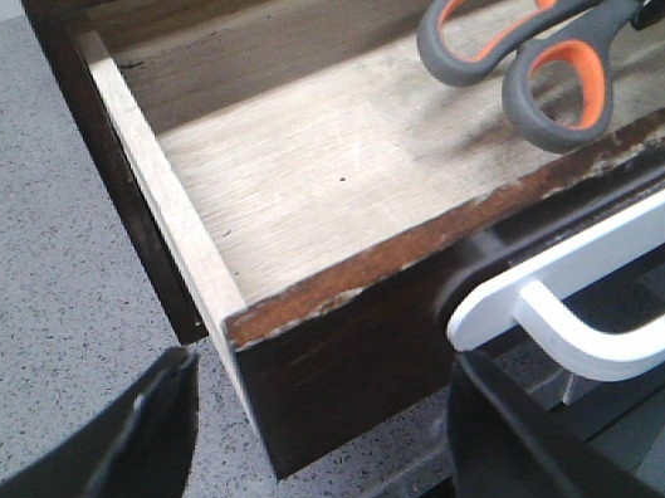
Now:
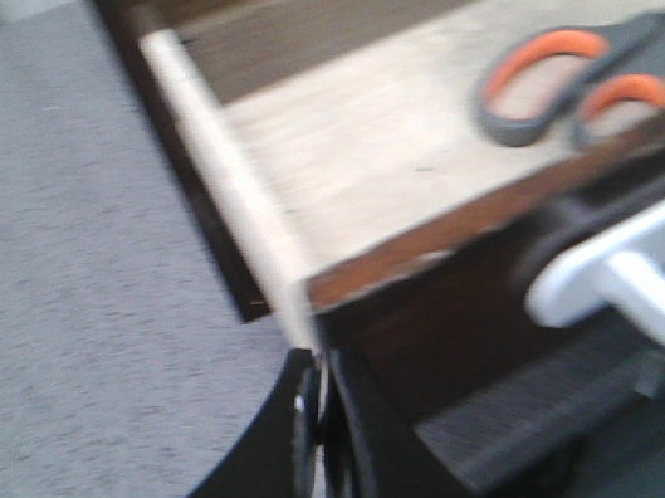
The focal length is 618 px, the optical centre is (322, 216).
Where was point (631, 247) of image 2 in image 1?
[543, 281]
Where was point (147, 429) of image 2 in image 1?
hidden
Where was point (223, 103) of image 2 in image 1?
[165, 131]
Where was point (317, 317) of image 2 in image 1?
[239, 354]
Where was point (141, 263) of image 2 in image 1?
[82, 285]
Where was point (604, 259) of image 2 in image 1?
[516, 288]
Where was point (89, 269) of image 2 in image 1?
[28, 291]
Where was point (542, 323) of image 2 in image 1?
[464, 352]
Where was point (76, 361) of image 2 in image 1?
[9, 386]
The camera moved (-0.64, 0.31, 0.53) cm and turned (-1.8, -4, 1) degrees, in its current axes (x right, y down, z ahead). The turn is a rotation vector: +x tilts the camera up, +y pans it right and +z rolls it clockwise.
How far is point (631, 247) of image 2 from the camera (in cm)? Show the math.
Match in image 1: (543, 281)
Lens distortion: small
With the camera's turn undone = (543, 281) rotated by (1.8, 4, -1) degrees = (593, 259)
Shift in x = 593 − 631 = -38 px
Pixels from centre = 593 − 322 = 271 px
Depth = (focal length × move right − pixels from centre × move ahead) ÷ shift = (618 × (-0.64) − 271 × 0.53) ÷ (-38) = (-395.52 − 143.63) ÷ (-38) = -539.15 ÷ (-38) = 14.2 cm
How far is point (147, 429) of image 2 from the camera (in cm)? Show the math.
Match in image 1: hidden, so can't triangulate
Depth by eye ≈ 31.6 cm
